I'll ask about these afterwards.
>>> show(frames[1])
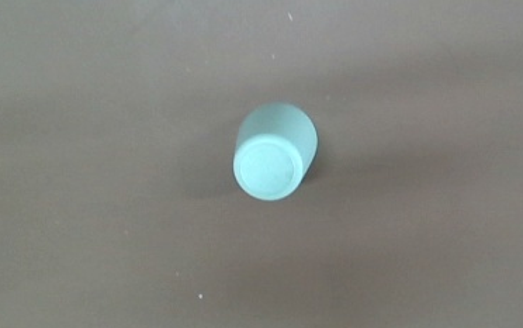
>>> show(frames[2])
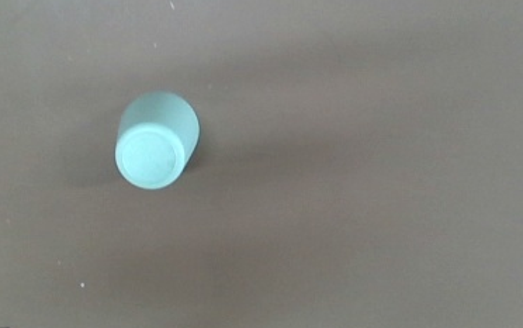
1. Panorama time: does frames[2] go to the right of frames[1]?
yes
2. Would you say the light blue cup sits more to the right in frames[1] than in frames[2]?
yes
